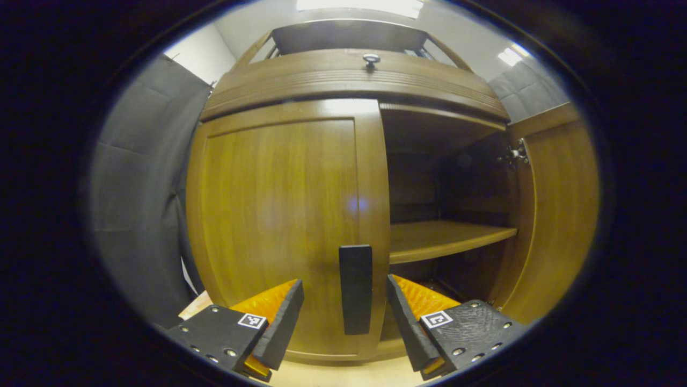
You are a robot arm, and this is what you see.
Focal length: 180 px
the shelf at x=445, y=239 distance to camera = 25 centimetres.
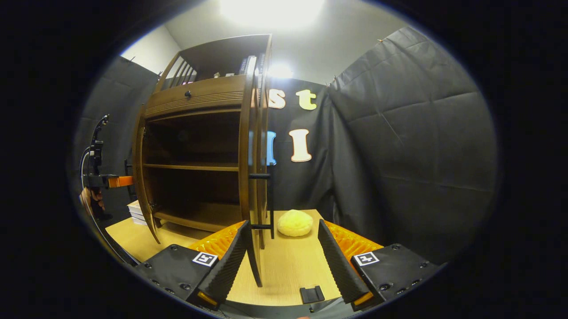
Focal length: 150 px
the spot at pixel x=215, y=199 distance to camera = 76 centimetres.
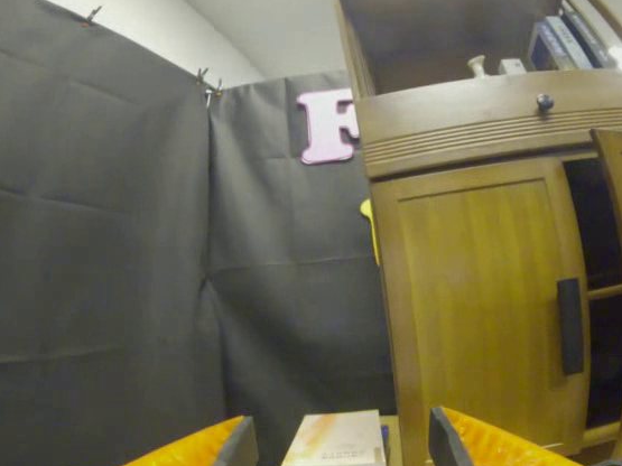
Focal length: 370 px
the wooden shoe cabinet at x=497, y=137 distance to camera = 49 centimetres.
